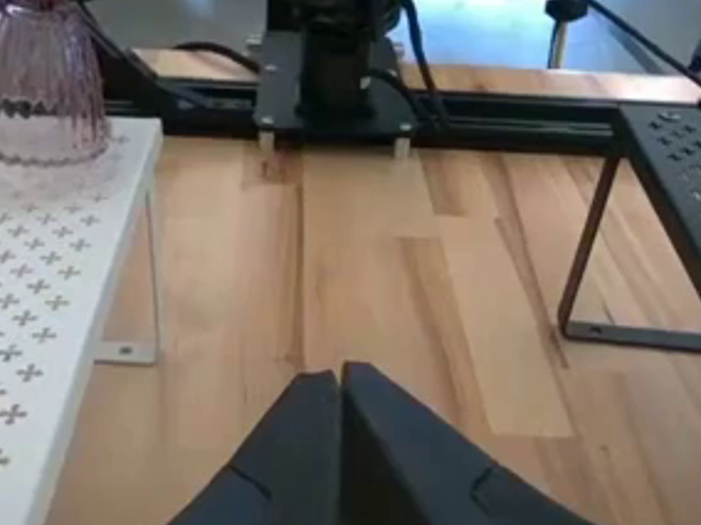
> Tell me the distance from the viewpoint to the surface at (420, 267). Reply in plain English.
The depth of the surface at (420, 267) is 51.7 cm.
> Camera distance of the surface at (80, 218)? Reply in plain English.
From the viewpoint of this photo, the surface at (80, 218) is 28.3 cm away.
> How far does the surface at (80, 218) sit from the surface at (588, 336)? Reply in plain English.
The 3D distance between the surface at (588, 336) and the surface at (80, 218) comes to 30.7 cm.
